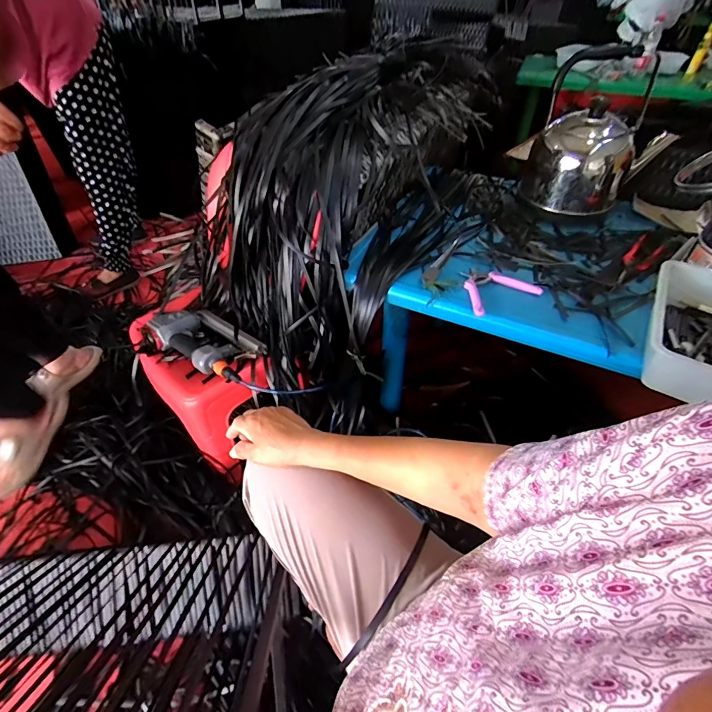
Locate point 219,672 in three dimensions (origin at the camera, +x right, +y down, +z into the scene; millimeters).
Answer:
(-252, 584, 728)

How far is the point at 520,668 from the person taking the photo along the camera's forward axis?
0.21 meters

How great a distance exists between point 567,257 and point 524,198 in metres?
0.20

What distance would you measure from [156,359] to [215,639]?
1.883 ft

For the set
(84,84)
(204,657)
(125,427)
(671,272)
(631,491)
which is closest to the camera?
(631,491)

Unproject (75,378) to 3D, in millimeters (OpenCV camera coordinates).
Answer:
(-839, 67, 1183)

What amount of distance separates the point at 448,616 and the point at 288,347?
23.97 inches

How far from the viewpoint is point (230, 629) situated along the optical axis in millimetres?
779

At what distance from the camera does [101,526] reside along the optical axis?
0.91 meters

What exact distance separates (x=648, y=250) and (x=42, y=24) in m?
1.60

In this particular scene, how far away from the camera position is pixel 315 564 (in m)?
0.50

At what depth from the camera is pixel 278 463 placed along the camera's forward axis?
0.51 metres

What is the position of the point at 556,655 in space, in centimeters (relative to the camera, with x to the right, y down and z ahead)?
(10.3, 15.4, 20.3)

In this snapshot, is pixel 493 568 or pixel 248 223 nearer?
pixel 493 568

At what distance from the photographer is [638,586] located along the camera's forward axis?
0.623 ft

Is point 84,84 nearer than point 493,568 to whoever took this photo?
No

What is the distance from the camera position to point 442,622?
288 millimetres

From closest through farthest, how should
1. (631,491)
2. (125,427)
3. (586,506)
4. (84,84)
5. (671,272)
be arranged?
(631,491) → (586,506) → (671,272) → (125,427) → (84,84)

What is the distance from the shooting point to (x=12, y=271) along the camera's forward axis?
1.53 meters

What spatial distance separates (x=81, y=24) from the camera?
3.593ft

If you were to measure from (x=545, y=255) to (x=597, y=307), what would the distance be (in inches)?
6.80

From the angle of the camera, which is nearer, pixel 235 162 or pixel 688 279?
pixel 688 279

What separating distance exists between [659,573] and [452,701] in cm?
14.4
